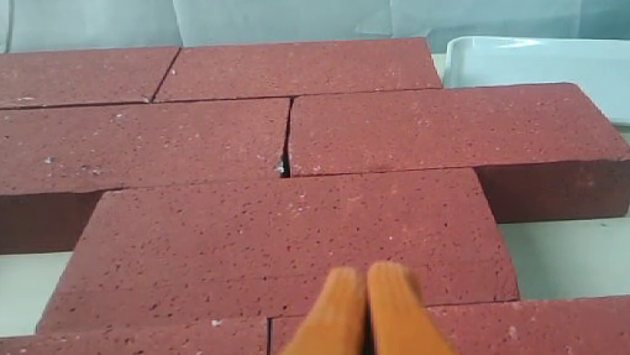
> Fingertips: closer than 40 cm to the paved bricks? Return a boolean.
true
